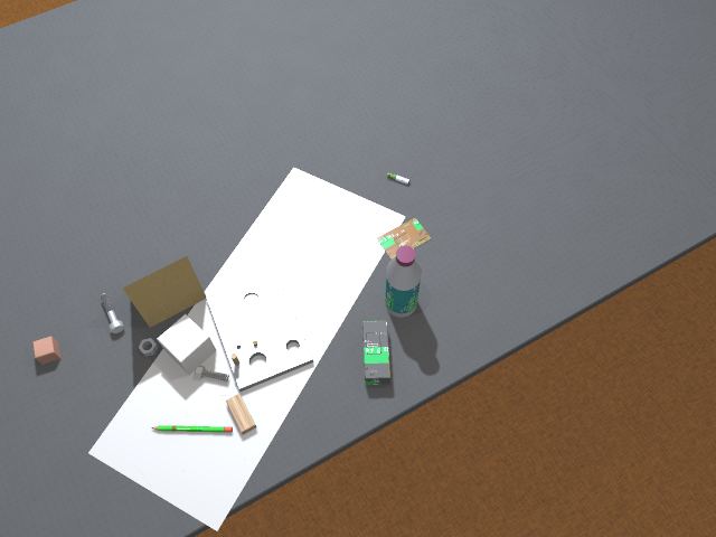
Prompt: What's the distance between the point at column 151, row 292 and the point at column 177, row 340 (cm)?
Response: 9

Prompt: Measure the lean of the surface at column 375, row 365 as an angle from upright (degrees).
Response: 90

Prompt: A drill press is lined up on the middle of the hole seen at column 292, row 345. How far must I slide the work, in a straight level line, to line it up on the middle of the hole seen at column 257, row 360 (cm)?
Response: 6

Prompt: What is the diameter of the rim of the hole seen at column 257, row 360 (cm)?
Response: 3

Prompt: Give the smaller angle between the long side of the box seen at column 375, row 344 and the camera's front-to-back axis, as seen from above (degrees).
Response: 1

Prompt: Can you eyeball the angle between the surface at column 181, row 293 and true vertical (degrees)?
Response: 0

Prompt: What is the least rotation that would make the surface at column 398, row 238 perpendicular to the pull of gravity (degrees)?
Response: 0

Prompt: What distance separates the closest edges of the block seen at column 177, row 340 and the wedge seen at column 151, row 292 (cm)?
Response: 4

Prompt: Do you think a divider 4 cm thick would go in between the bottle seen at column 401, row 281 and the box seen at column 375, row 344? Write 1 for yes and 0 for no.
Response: 0

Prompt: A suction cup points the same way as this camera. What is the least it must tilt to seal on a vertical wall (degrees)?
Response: 62

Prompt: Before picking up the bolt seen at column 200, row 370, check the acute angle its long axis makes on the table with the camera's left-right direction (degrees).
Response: 13

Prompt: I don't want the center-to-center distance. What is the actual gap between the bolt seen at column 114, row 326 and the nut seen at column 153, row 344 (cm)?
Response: 4

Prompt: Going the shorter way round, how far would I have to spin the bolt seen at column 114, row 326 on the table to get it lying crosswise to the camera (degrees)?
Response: 61

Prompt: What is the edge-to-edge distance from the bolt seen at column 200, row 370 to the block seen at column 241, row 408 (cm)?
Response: 3

